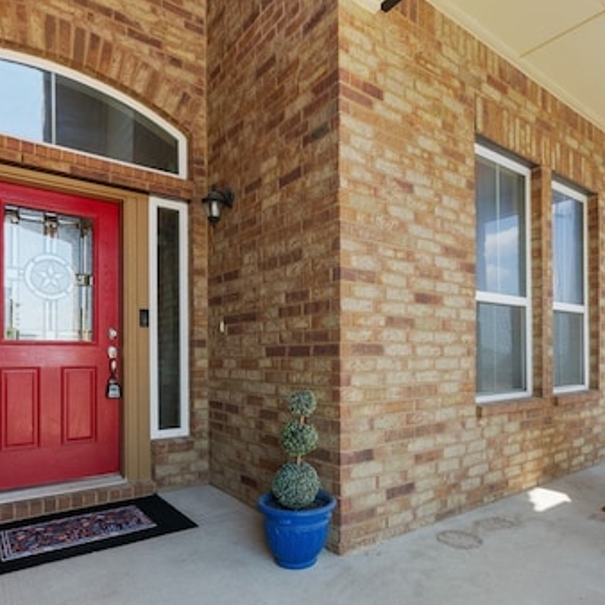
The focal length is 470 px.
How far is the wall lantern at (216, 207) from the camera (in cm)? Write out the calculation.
Edge pixels: (232, 192), (207, 220)
Actual size: about 26.8 cm
Size in pixels = sqrt((232 - 207)^2 + (220 - 192)^2) = 38 px
Depth = focal length * actual size / size in pixels = 470 * 26.8 / 38 = 331.5 cm
